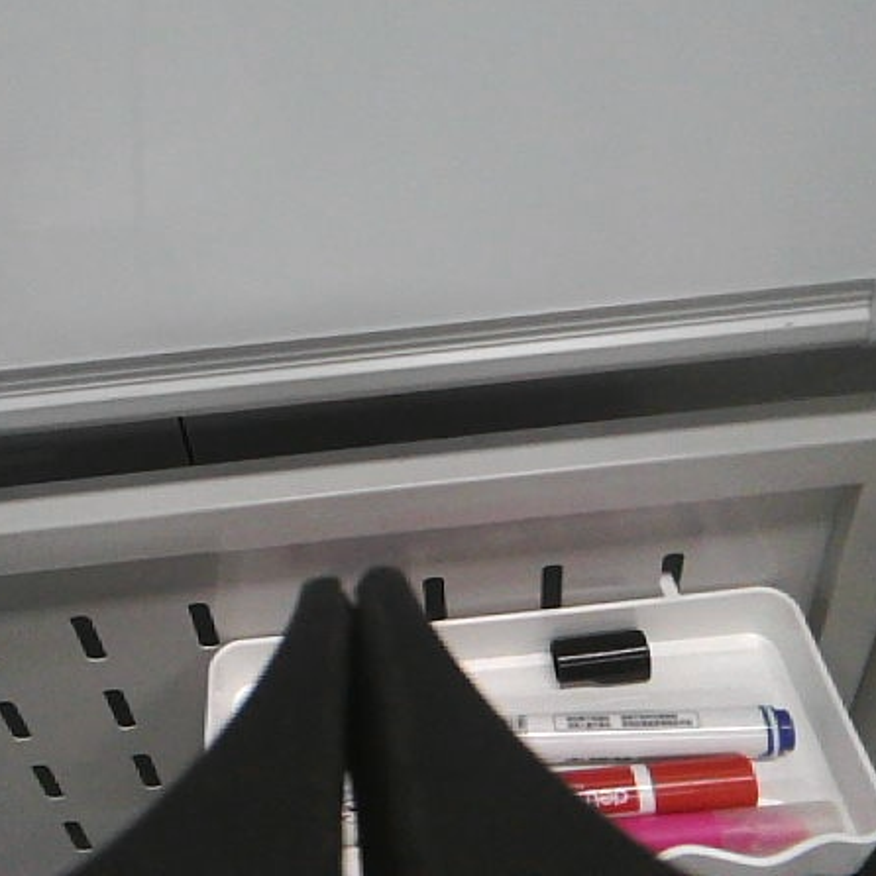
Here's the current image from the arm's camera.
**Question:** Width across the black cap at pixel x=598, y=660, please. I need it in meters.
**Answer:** around 0.017 m

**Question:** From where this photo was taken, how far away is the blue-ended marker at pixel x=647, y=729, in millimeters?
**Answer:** around 303 mm

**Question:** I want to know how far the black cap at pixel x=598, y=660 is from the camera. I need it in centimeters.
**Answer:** around 32.3 cm

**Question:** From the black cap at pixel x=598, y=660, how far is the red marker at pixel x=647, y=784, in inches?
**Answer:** around 1.7 in

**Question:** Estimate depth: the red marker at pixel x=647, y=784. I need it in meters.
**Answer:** around 0.288 m

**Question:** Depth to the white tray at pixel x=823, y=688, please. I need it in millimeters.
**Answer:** around 305 mm

